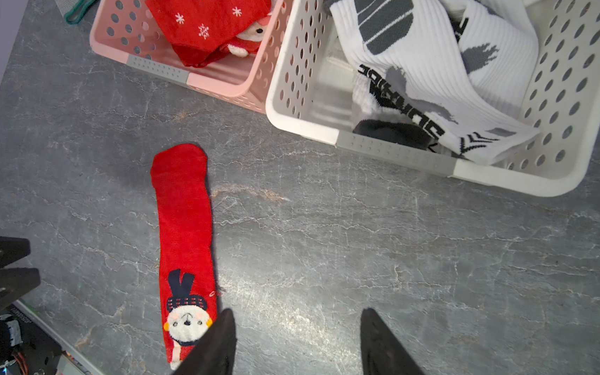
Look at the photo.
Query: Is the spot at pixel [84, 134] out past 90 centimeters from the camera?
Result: No
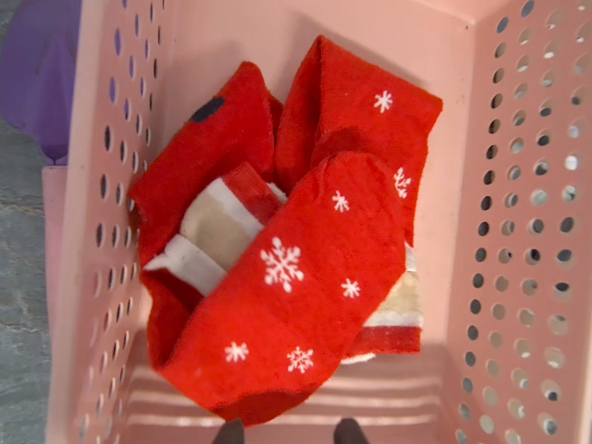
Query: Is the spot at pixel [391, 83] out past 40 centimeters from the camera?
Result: No
